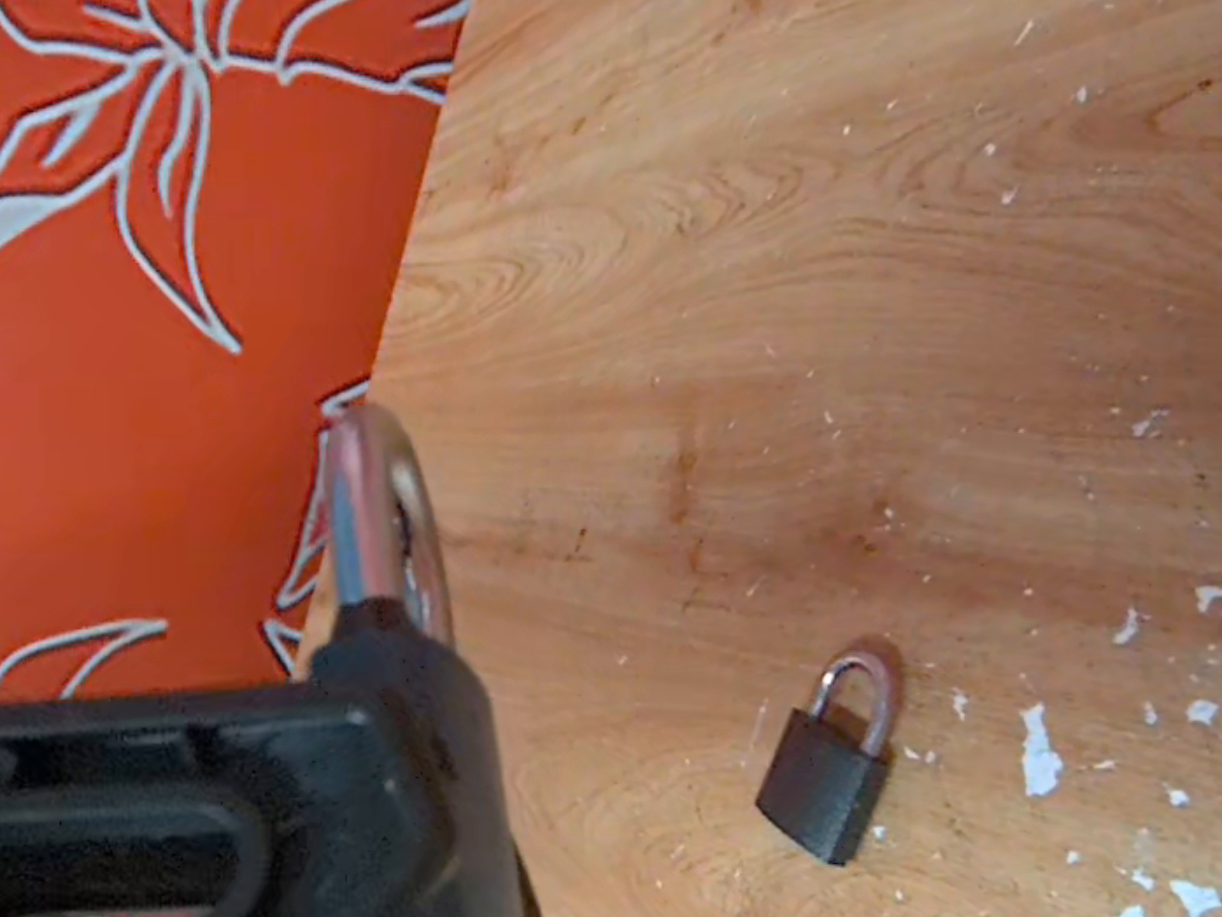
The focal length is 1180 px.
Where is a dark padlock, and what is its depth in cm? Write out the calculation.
Pixel: (823, 781)
Edges: (799, 844), (873, 653)
Span in the image = sqrt((873 - 799)**2 + (844 - 653)**2) = 205 px
True span ~ 5.3 cm
Distance = focal length * true span / span in the image = 1180 * 5.3 / 205 = 30.5 cm
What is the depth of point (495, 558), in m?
0.518
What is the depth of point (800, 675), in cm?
34.3
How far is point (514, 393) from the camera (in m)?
0.540
